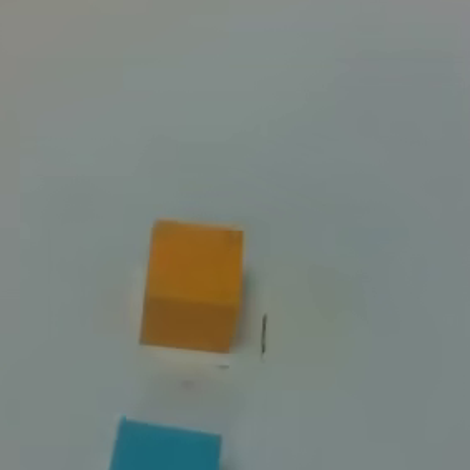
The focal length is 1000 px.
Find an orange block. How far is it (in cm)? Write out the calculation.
Pixel: (193, 294)
Edge pixels: (187, 347), (201, 225)
Size in pixels = sqrt((201 - 187)^2 + (347 - 225)^2) = 123 px
Physical size ≈ 5.3 cm
Distance = focal length * physical size / size in pixels = 1000 * 5.3 / 123 = 43.1 cm
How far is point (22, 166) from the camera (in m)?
0.483
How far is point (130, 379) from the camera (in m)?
0.429
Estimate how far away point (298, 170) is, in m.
0.506
